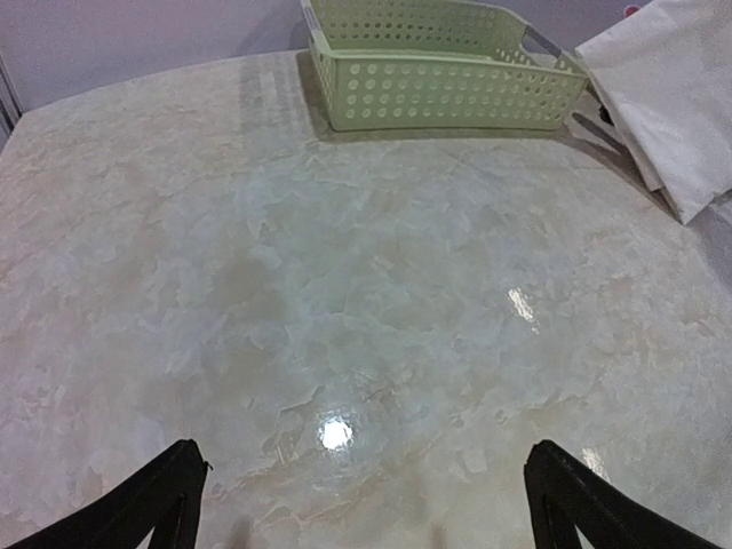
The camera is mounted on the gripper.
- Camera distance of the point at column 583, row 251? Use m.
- about 0.294 meters
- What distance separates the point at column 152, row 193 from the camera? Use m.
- about 0.288 meters
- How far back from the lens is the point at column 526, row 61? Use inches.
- about 17.0 inches
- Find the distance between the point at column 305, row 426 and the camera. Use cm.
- about 20.0 centimeters
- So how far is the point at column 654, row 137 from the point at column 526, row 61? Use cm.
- about 19.5 centimeters
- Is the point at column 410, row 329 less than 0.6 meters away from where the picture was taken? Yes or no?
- yes
